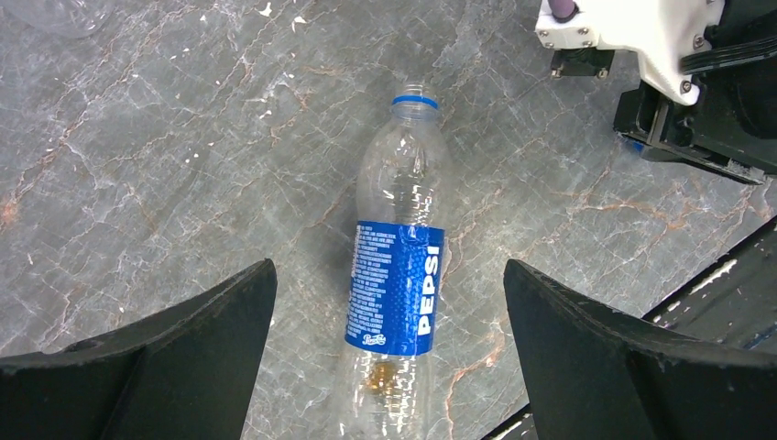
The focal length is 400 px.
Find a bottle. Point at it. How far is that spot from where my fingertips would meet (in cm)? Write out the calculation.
Where the fingertips would meet: pixel (389, 270), depth ≈ 14.9 cm
Bottle: pixel (403, 185), depth ≈ 24.9 cm
Ahead = object depth - fingertip depth = 24.9 - 14.9 = 10.0 cm
Right of the fingertips ≈ 0.8 cm
Down from the fingertips ≈ -4.1 cm
Total distance = √(ahead² + right² + down²) = √(10.0² + 0.8² + (-4.1)²) = 10.8 cm
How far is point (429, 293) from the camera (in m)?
0.233
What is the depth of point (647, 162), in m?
0.301
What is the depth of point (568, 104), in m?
0.298
